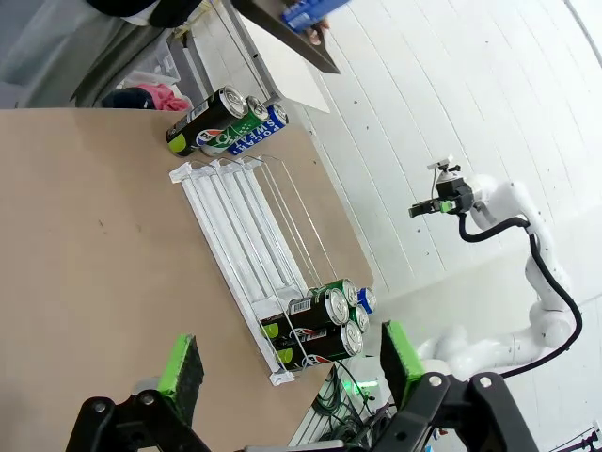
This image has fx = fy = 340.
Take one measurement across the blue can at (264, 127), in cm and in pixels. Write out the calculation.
True size: about 12.7 cm
Edges: (238, 154), (283, 109)
Size in pixels = sqrt((283 - 238)^2 + (154 - 109)^2) = 64 px
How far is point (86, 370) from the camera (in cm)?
27.8
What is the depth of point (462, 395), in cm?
10.6
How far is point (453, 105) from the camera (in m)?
1.776
